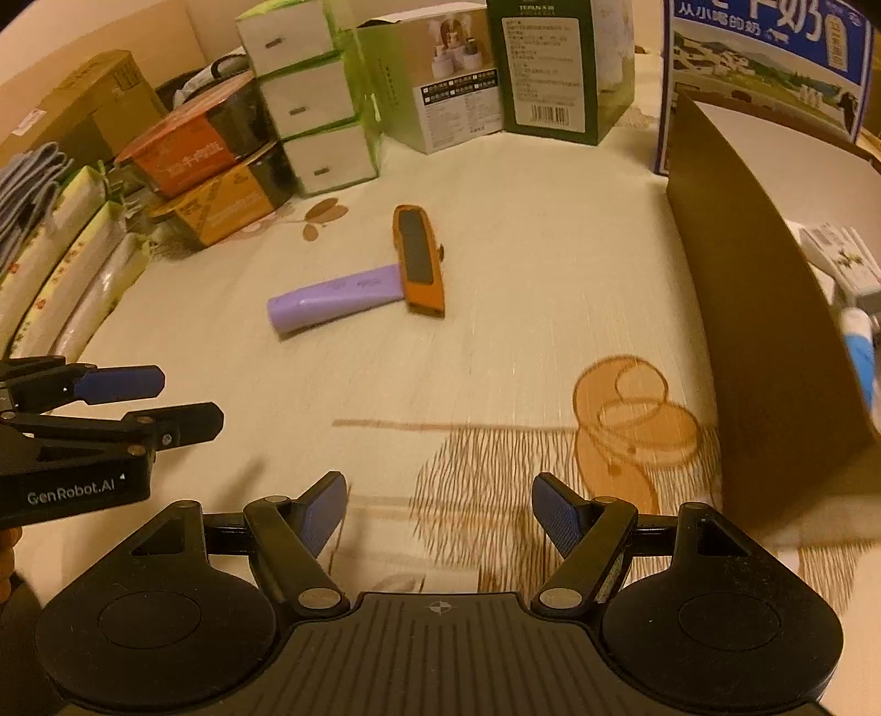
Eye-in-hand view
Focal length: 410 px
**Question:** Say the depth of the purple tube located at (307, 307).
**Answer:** 29.3 cm

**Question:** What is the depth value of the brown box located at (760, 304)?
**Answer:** 15.1 cm

